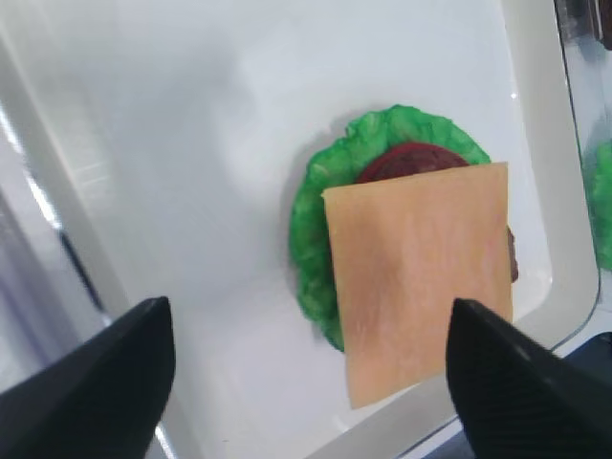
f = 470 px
Work out how far pixel [276, 39] is from the camera's viewpoint.
=> 19.9 cm
At which pixel can you see the cheese, and how far away, in centimetres?
=> [422, 276], 18.3 cm
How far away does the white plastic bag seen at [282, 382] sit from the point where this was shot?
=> I can't answer that: there isn't a white plastic bag in the photo.
Pixel [140, 126] closer than 30 cm to the lens?
=> yes
